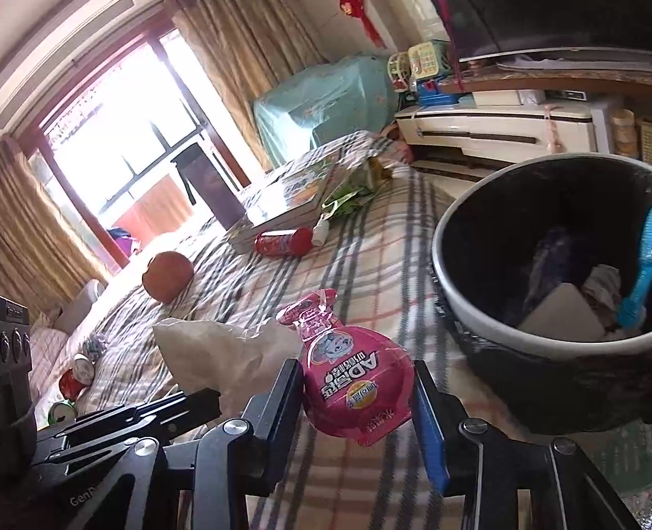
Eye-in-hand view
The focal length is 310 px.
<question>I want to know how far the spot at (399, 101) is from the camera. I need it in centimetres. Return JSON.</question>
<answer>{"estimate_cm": 163.5}</answer>
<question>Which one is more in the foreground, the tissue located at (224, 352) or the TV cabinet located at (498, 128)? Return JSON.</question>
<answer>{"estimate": "tissue"}</answer>
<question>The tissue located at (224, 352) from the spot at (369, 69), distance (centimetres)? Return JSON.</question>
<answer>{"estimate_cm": 189.0}</answer>
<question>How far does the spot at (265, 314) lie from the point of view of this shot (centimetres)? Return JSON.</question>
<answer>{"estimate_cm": 28.8}</answer>
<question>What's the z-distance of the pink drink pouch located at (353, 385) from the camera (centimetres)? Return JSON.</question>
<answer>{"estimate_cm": 10.3}</answer>
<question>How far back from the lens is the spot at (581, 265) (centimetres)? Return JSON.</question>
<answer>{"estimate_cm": 22.6}</answer>
